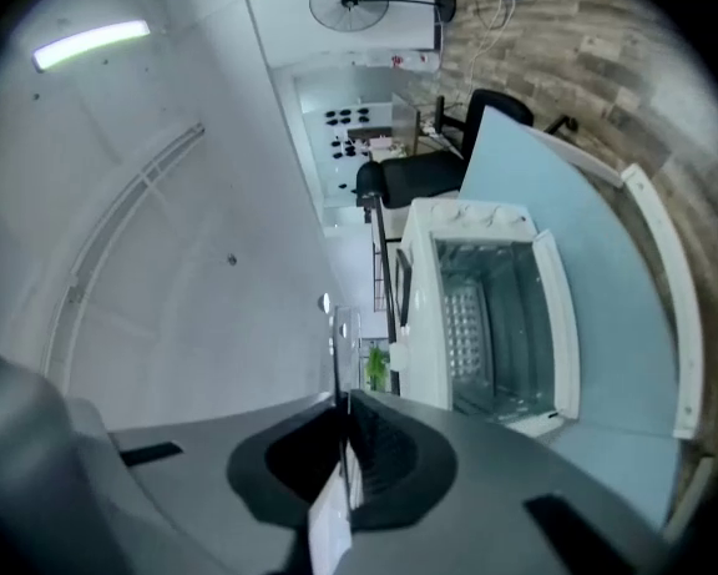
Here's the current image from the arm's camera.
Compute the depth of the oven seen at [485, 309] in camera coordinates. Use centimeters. Its depth is about 45.7 centimeters.
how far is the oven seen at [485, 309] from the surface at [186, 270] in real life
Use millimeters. roughly 3142 millimeters
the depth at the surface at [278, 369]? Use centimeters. About 369.0 centimeters from the camera.
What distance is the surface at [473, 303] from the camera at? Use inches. Close to 19.4 inches.
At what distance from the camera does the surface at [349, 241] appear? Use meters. Estimated at 4.582 meters.
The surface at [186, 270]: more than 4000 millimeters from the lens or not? no
